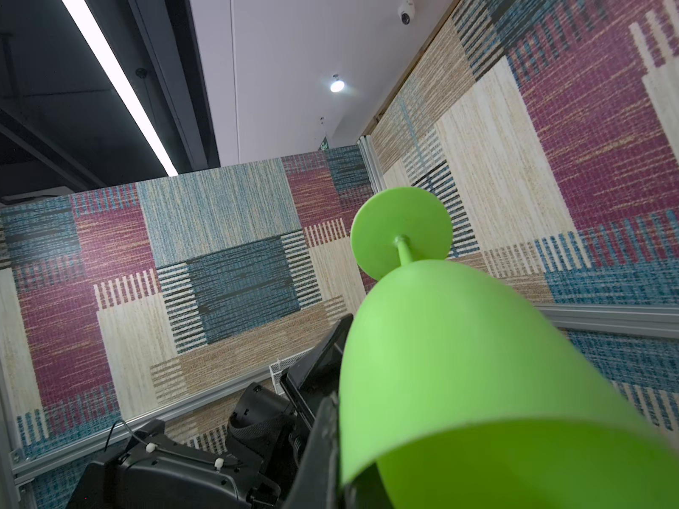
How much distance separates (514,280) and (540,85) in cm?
34.3

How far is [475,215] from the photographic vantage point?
0.646m

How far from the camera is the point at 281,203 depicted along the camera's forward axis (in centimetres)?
85.2

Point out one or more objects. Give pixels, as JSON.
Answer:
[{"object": "green wine glass", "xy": [485, 374]}]

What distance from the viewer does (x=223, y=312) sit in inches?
29.98

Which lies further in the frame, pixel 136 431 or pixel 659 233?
pixel 659 233

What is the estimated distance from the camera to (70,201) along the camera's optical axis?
2.242 ft

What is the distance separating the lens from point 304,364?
0.857 feet

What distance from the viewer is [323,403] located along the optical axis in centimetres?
8.9

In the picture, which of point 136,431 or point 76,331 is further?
point 76,331

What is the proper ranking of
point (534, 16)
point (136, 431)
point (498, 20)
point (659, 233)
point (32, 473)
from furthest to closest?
point (32, 473) > point (498, 20) > point (534, 16) > point (659, 233) > point (136, 431)

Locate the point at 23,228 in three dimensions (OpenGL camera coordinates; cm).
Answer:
(-72.4, 5.5, -64.9)

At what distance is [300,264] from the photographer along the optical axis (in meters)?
0.846

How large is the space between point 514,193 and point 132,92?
7.589ft

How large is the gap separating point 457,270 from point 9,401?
94.1 centimetres

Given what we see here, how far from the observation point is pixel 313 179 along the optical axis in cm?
89.6

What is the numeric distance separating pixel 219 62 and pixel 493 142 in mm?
1988

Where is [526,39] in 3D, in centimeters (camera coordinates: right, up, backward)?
(29.4, 31.7, -44.9)
